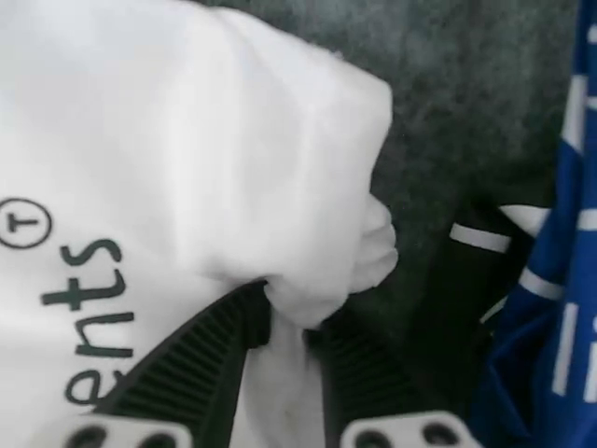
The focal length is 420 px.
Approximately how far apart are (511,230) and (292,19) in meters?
0.083

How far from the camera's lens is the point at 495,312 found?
123 millimetres

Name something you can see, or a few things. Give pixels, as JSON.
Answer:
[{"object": "white shirt", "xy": [186, 140]}]

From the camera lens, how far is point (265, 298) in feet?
0.393

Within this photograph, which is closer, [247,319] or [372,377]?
[372,377]

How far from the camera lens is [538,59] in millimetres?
122

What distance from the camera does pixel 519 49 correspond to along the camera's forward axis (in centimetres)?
12.1

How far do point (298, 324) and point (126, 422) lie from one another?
0.057 meters

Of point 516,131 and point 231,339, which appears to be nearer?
point 231,339

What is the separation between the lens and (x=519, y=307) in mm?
114

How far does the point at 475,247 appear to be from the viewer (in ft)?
0.403

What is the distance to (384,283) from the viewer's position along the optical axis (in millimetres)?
127

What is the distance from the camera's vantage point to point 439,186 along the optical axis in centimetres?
12.5

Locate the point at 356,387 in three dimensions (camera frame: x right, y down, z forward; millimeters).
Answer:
(10, 34, 89)

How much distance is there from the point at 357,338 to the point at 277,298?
0.028 metres

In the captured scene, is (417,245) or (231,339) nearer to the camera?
(231,339)

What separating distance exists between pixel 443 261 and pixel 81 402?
11.4 centimetres

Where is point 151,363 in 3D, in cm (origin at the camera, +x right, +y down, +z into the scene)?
(-3.3, 3.0, 9.0)
